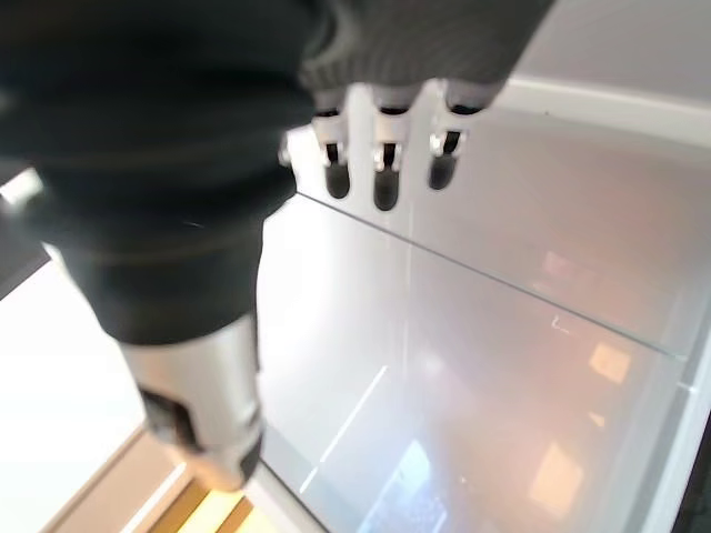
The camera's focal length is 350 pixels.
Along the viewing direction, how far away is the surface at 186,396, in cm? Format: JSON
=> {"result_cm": 7.7}
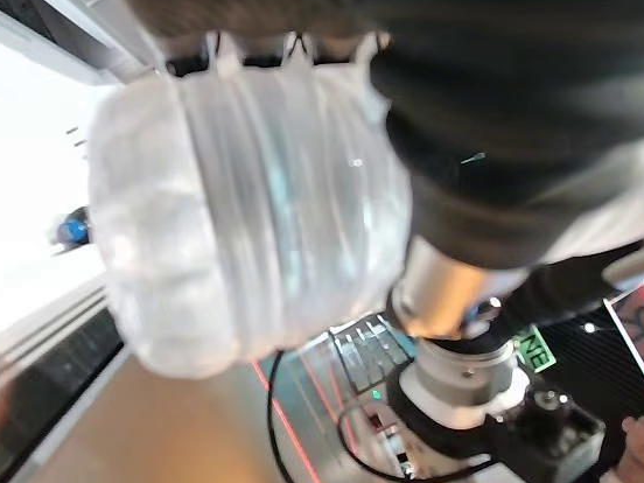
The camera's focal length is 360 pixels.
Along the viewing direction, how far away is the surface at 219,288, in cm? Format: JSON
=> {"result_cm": 12.6}
